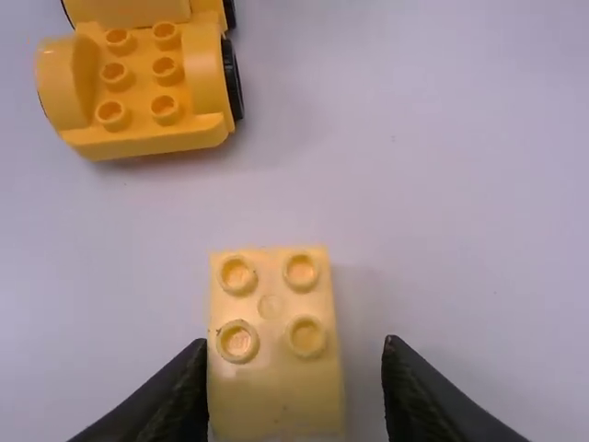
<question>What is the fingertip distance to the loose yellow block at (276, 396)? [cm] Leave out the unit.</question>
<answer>1.7</answer>
